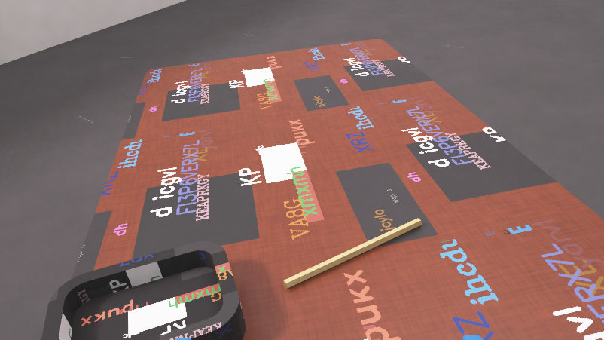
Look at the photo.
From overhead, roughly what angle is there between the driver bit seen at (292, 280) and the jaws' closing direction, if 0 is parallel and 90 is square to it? 30 deg
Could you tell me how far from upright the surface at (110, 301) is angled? 90 deg
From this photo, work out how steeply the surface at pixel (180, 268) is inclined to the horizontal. 89 deg
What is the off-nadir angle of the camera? 59 deg
